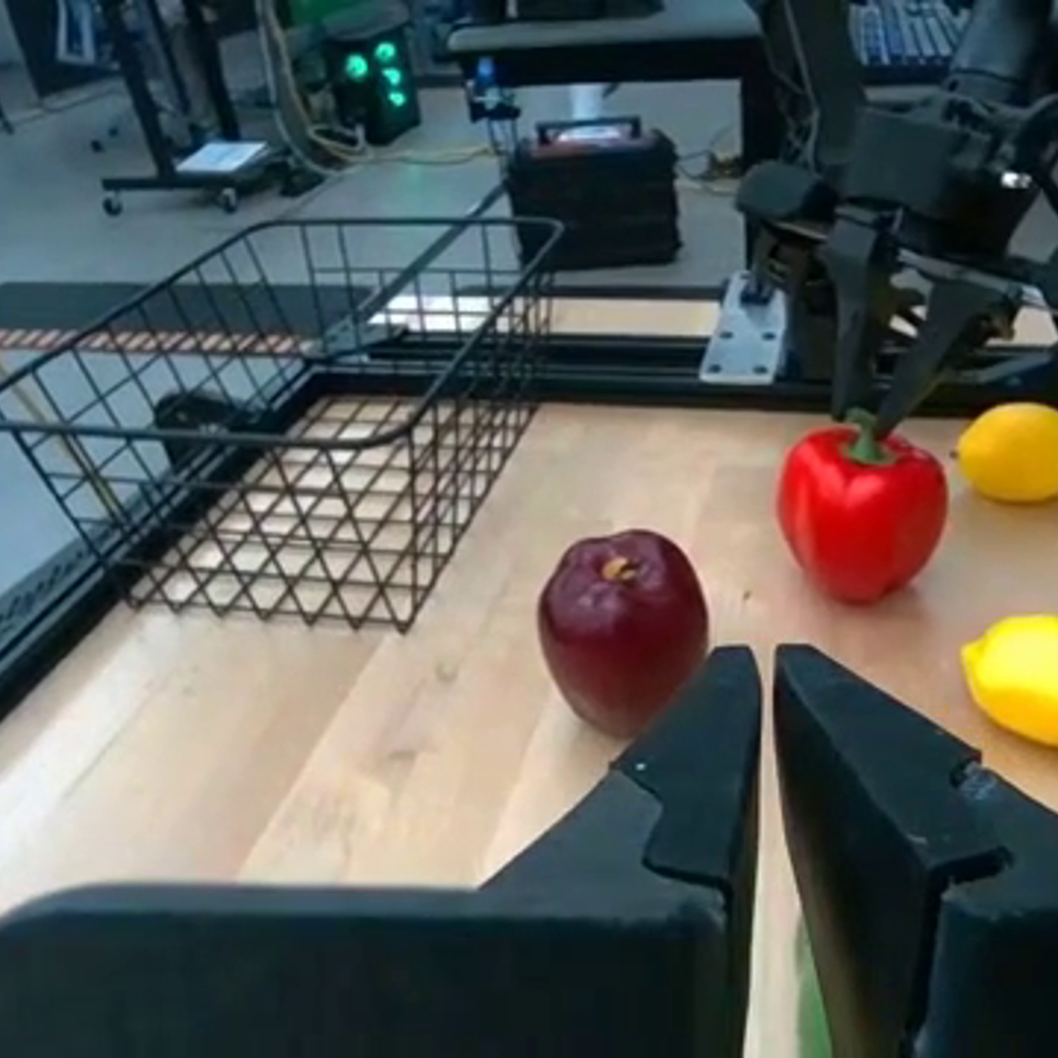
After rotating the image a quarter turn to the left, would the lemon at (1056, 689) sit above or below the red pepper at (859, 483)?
above
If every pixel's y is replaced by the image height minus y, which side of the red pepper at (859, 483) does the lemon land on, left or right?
right
